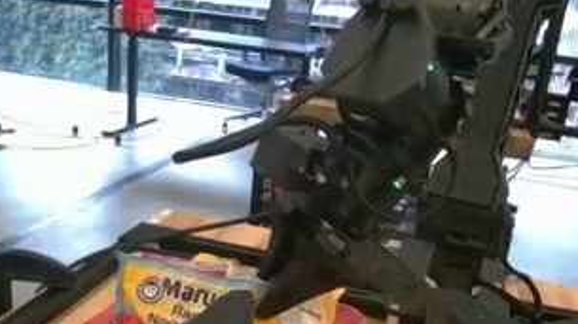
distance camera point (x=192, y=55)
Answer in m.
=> 4.925 meters
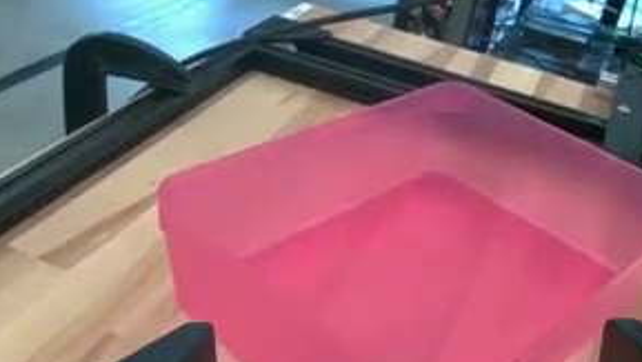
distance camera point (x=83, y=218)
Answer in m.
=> 0.434 meters
